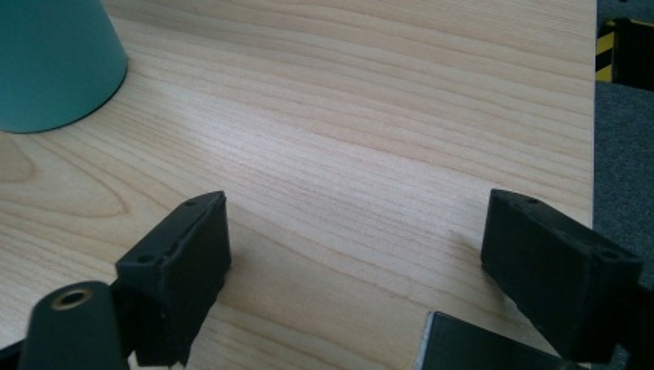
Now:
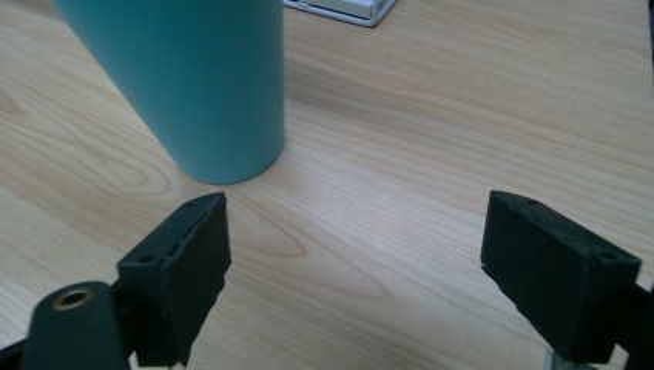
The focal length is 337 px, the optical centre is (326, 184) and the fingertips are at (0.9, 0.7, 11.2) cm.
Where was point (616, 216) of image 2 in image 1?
[535, 137]
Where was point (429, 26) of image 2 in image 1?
out of view
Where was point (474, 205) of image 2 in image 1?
[359, 136]
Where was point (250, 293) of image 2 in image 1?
[42, 269]
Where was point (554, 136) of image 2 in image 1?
[471, 47]
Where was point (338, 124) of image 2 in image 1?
[201, 49]
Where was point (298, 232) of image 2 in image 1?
[124, 185]
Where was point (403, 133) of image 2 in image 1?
[281, 55]
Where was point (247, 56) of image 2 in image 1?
out of view
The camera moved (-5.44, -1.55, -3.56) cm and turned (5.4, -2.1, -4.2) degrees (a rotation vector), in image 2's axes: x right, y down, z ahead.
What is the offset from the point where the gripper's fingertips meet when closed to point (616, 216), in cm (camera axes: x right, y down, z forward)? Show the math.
Same point in image 1: (535, 137)
Lens distortion: small
Corrected for the turn = (535, 137) rotated by (-5.4, 2.1, 4.2) degrees = (553, 184)
Shift in x = 553 - 616 = -63 px
Pixels from centre = 553 - 326 = 227 px
Depth = (focal length · move right - pixels from centre · move ahead) / shift = (337 · (-5.44) - 227 · (-3.56)) / (-63) = (-1833.28 - (-808.12)) / (-63) = -1025.16 / (-63) = 16.3 cm
Right of the camera ≈ 14.2 cm
Down from the camera ≈ 1.6 cm
From the fingertips = (right, down, depth) - fingertips = (14.2, 1.6, 16.3) - (0.9, 0.7, 11.2) = (13.3, 0.9, 5.1) cm
Would closing now pinch that exact spot? no
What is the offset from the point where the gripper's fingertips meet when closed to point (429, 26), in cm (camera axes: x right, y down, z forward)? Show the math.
Same point in image 1: out of view, so can't triangulate
Depth by eye ≈ 25.5 cm
Right of the camera ≈ 7.9 cm
Down from the camera ≈ -12.1 cm
From the fingertips = (right, down, depth) - fingertips = (7.9, -12.1, 25.5) - (0.9, 0.7, 11.2) = (7.0, -12.8, 14.3) cm
Would closing now pinch that exact spot? no
